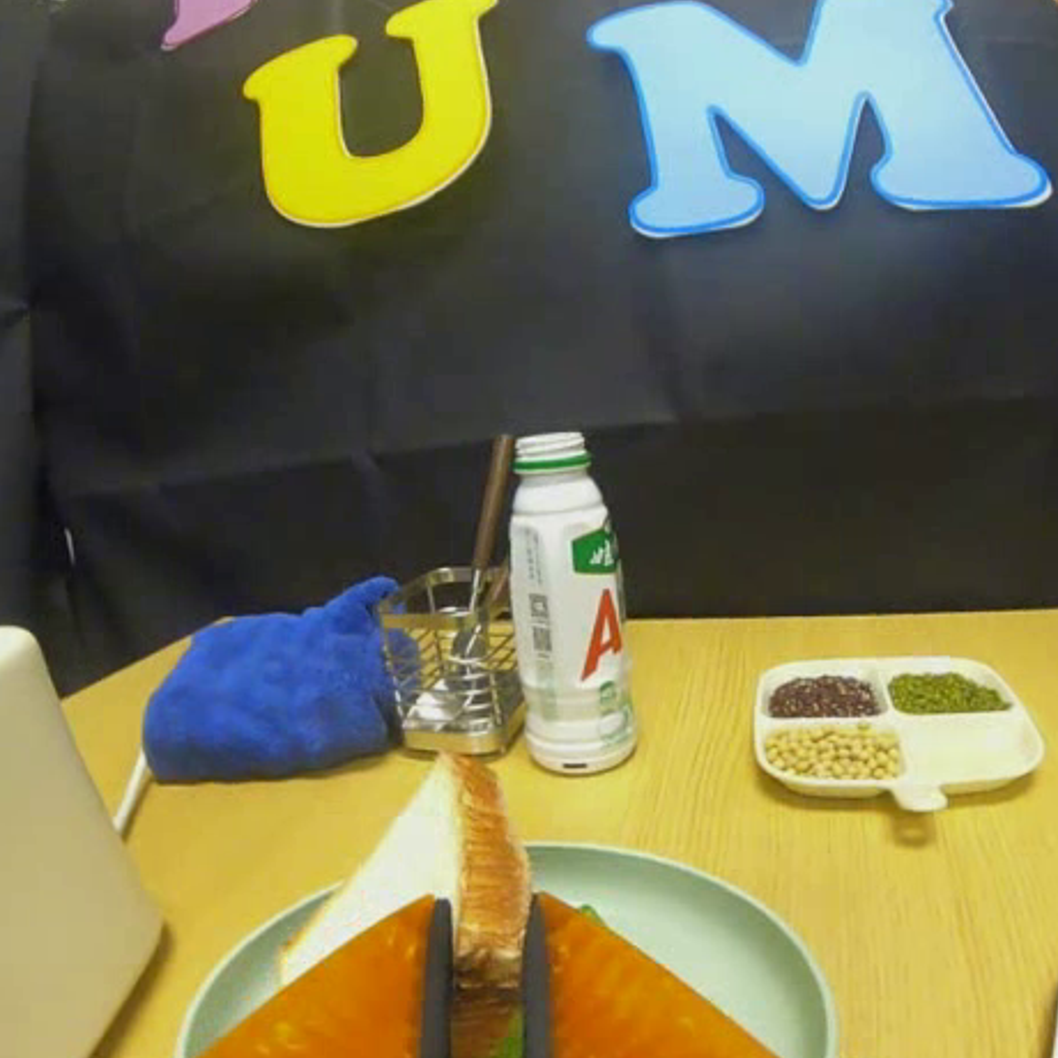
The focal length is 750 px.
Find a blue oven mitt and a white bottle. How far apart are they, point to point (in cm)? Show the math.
Blue oven mitt: at (270, 686), depth ≈ 45.3 cm
White bottle: at (573, 606), depth ≈ 38.5 cm
Difference across the image ≈ 19.0 cm
Depth difference = 45.3 - 38.5 = 6.8 cm
Straight-line distance = √(difference across the image² + depth difference²) = √(19.0² + 6.8²) = 20.2 cm
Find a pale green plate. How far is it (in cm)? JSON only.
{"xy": [748, 957], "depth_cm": 22.1}
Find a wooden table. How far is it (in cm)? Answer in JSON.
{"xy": [1001, 877], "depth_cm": 25.0}
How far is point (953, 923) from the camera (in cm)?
23.4
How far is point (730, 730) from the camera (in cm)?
43.5
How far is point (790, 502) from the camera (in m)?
0.575
